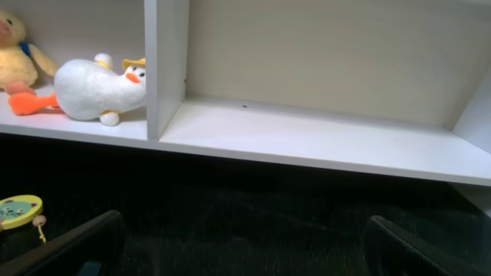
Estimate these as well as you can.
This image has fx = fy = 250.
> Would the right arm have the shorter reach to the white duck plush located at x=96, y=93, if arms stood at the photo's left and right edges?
no
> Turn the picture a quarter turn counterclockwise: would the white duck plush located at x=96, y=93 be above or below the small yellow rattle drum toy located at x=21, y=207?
above
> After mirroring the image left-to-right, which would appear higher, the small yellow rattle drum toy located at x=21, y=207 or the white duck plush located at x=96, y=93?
the white duck plush
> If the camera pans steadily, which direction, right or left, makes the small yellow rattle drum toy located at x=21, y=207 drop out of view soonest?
right
